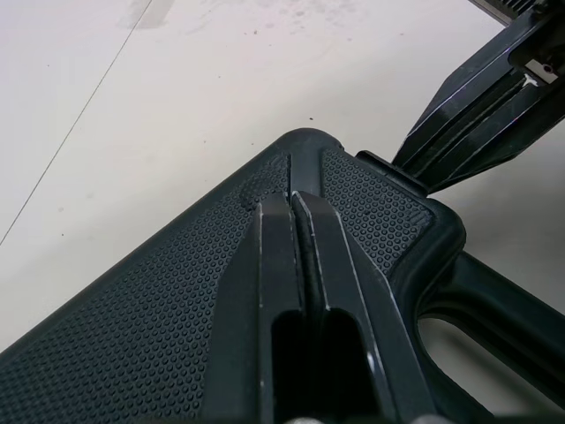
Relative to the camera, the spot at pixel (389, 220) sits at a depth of 4.1 in.
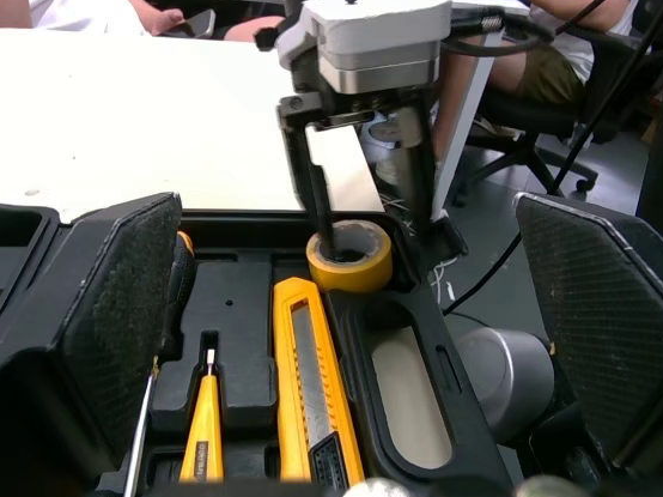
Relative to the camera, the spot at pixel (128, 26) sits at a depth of 35.8 in.
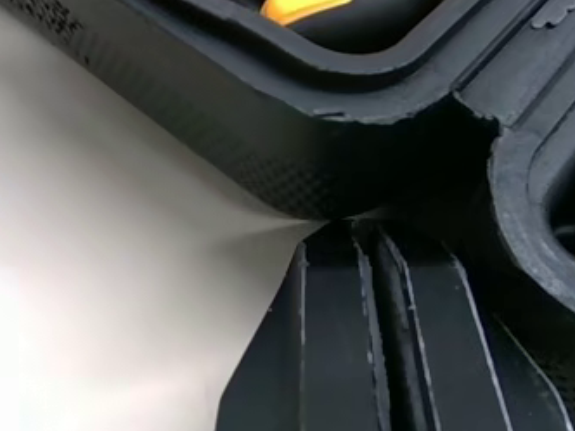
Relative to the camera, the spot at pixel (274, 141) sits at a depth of 3.2 in.
